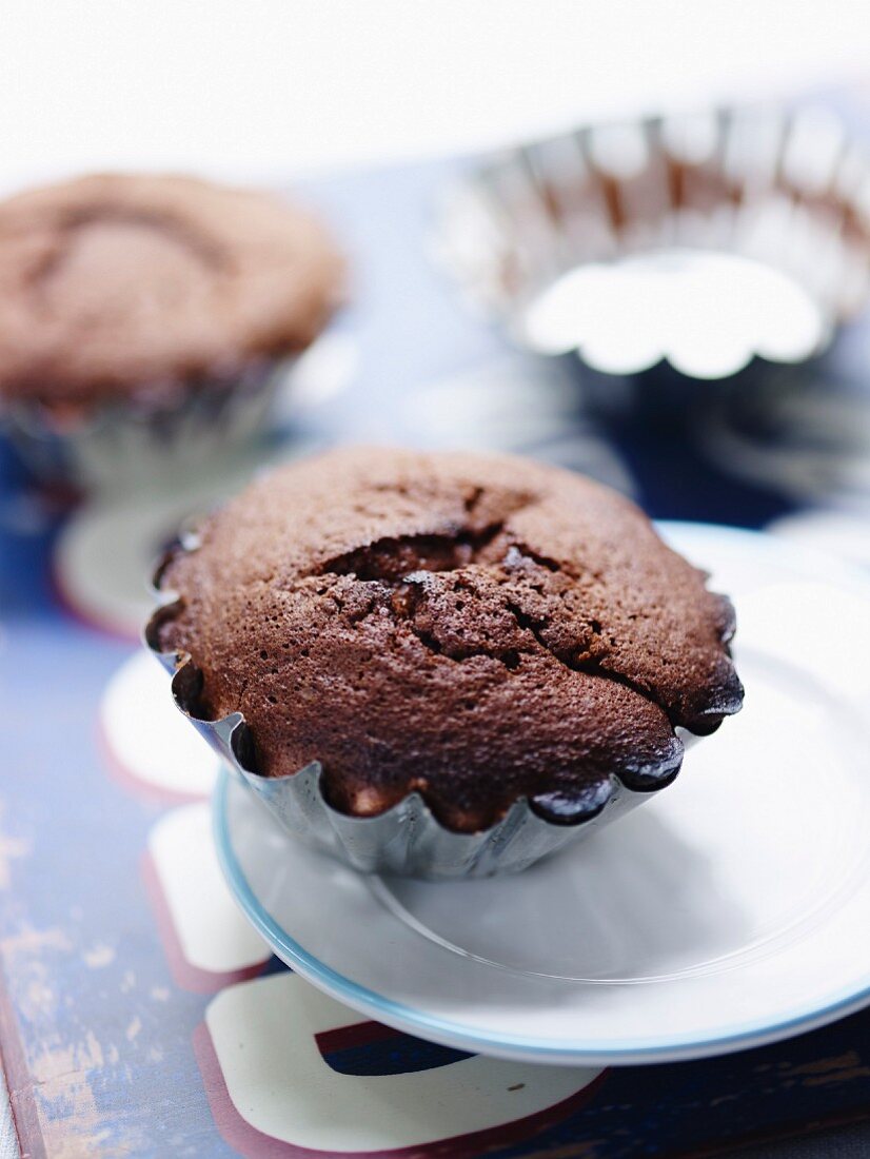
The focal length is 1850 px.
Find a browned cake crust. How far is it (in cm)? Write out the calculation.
Pixel: (452, 634)
Edge pixels: (164, 588), (734, 675)
Apparent size = sqrt((734 - 164)^2 + (675 - 588)^2) = 577 px
Real size: about 8.0 cm
Depth = focal length * real size / apparent size = 1850 * 8.0 / 577 = 25.6 cm
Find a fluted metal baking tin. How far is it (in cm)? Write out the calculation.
Pixel: (395, 825)
Edge pixels: (145, 640), (538, 858)
Apparent size = sqrt((538 - 145)^2 + (858 - 640)^2) = 449 px
Real size: about 6.0 cm
Depth = focal length * real size / apparent size = 1850 * 6.0 / 449 = 24.7 cm
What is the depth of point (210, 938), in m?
0.273
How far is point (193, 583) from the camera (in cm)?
27.5
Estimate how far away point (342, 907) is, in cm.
25.3
